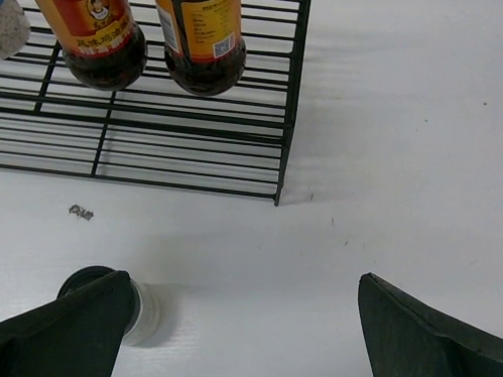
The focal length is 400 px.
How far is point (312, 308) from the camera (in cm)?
42.2
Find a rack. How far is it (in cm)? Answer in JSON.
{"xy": [17, 113], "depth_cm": 46.5}
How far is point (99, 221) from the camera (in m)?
0.443
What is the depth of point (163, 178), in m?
0.457
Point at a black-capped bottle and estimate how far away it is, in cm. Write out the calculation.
Pixel: (100, 36)
Edge pixels: (62, 47), (131, 13)
Apparent size = √((131 - 62)² + (47 - 13)²) = 77 px
Actual size ≈ 5.5 cm
Distance from the camera = focal length × actual size / apparent size = 400 × 5.5 / 77 = 28.6 cm
